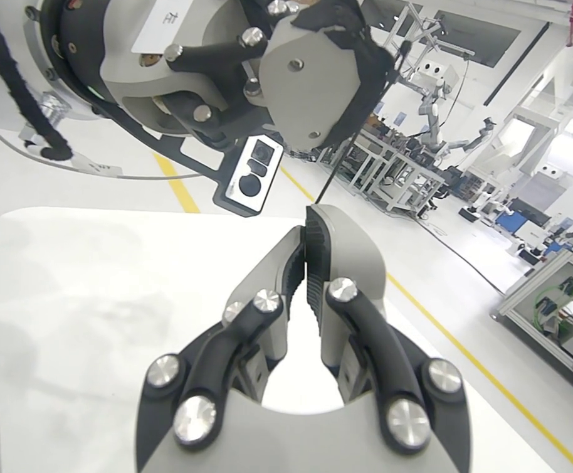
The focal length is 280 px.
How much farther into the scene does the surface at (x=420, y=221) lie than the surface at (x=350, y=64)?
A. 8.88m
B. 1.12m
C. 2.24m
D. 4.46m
D. 4.46m

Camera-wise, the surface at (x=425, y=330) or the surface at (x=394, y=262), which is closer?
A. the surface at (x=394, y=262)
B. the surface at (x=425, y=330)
B. the surface at (x=425, y=330)

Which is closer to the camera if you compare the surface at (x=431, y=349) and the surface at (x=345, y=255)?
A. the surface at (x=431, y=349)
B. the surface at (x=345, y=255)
B. the surface at (x=345, y=255)

